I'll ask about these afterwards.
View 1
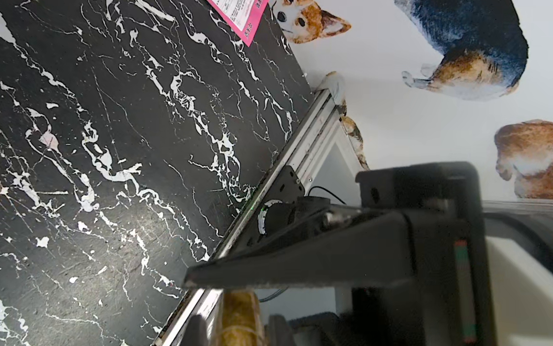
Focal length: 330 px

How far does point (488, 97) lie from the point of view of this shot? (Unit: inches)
22.0 inches.
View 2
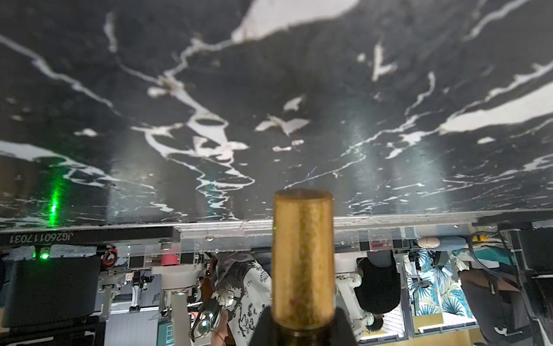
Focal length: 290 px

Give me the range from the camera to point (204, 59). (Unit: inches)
2.1 inches.
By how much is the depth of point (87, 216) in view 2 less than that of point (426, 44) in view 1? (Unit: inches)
13.1 inches.
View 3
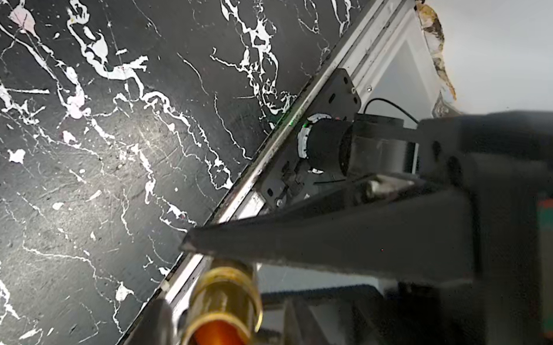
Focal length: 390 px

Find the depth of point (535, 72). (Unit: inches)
23.8 inches.
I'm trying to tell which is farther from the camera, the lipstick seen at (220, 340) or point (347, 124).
Point (347, 124).
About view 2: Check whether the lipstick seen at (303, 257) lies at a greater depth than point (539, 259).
No.
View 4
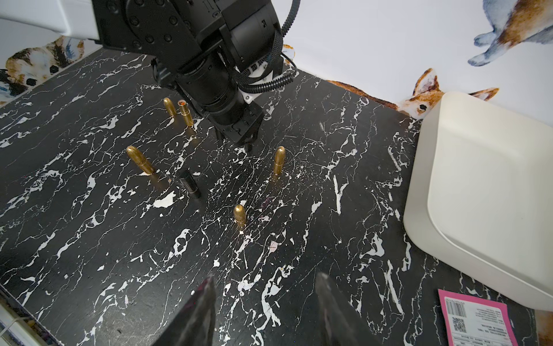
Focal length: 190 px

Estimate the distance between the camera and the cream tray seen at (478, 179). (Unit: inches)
16.7 inches.
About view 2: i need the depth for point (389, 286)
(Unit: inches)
90.3 inches.
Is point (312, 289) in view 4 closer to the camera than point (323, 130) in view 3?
Yes.
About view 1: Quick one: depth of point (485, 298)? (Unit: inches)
4.5 inches.
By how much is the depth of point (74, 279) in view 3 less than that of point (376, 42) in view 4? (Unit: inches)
4.5 inches.
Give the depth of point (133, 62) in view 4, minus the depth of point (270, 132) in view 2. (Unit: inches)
17.6 inches.
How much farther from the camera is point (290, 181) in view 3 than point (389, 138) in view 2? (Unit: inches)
15.4 inches.
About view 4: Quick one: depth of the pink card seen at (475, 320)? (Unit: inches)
12.0 inches.
